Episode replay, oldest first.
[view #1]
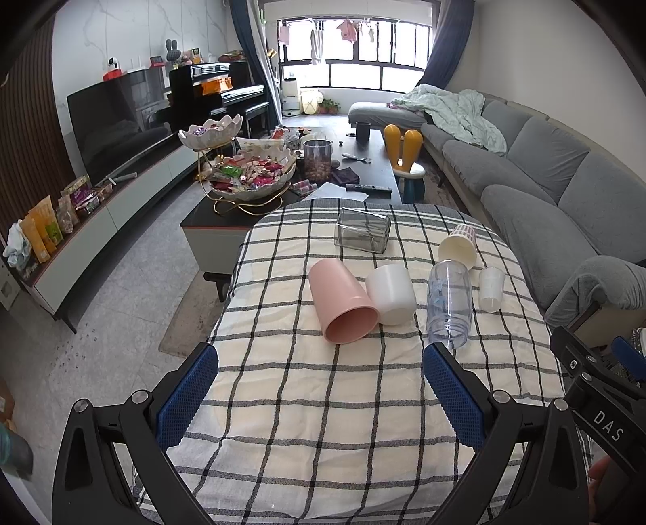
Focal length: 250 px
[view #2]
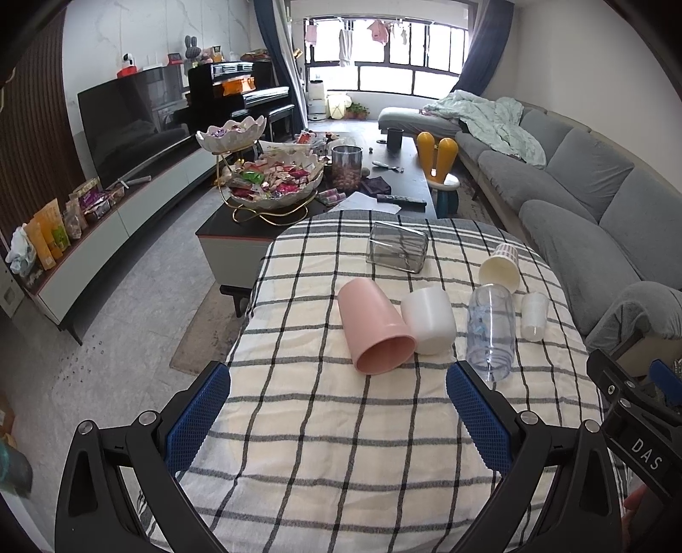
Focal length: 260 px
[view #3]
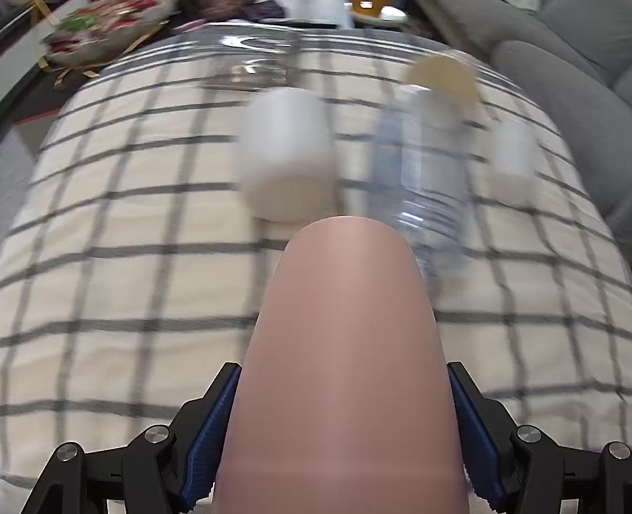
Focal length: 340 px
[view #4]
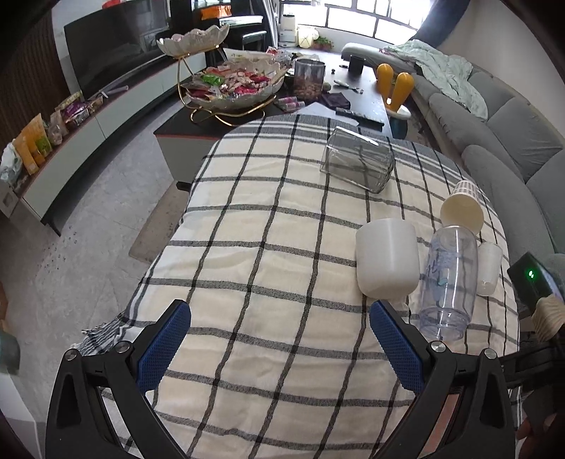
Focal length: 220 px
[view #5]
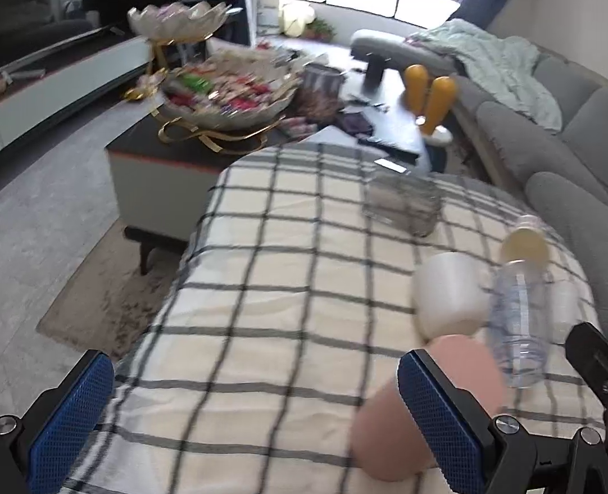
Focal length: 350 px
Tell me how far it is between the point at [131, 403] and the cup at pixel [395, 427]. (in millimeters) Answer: 184
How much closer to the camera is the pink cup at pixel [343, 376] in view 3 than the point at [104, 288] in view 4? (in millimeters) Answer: 598
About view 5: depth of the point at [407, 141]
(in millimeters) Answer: 849
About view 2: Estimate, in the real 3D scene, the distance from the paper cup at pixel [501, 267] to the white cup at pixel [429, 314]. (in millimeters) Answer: 174
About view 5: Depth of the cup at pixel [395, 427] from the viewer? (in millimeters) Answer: 181
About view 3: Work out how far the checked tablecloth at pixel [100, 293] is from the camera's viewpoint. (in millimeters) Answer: 185
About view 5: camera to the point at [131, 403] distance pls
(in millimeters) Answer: 212
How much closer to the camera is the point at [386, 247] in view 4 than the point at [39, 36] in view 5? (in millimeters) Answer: 989
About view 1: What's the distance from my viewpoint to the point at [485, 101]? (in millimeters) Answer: 1649
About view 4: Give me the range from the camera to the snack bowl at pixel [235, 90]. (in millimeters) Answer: 469
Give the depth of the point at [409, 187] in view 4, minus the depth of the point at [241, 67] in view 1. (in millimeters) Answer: -2001
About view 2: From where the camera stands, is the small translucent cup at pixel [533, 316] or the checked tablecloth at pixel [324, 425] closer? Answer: checked tablecloth
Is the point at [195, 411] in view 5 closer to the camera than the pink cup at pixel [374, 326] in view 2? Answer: yes
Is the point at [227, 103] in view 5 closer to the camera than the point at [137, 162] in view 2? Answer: yes
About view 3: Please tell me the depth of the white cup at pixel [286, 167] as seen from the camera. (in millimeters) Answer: 181
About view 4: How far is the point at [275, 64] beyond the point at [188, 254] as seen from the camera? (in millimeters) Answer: 270
